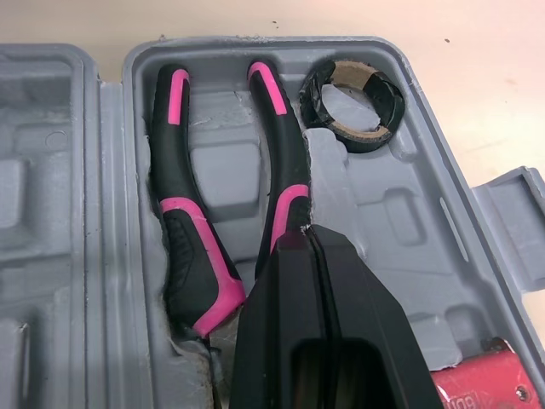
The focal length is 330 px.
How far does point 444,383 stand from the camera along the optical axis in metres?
0.098

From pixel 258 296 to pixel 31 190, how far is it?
92 millimetres

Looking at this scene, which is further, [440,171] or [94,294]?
[440,171]

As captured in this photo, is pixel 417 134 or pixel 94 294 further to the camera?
pixel 417 134

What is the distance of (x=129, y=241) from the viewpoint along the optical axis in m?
0.105

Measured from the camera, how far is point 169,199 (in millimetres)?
110

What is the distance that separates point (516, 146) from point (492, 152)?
16 mm

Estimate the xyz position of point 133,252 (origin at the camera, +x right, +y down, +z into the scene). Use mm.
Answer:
(-44, 15, 104)

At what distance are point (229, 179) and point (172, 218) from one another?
2.9cm

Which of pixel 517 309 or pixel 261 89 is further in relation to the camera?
pixel 261 89

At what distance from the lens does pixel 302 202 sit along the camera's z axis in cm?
11.5

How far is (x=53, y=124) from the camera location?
124mm

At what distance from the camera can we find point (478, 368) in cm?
10.1

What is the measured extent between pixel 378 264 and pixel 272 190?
0.046 metres

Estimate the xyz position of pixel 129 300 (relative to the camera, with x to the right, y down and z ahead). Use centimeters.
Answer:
(-4.3, 2.8, 9.8)

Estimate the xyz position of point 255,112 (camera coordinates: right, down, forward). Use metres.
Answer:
(-0.008, -0.039, 0.141)

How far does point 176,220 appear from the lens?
4.23 inches

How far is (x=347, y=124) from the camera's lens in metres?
0.143

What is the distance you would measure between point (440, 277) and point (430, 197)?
32 millimetres

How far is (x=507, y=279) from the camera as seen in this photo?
112mm

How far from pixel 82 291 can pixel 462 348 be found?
12.2cm
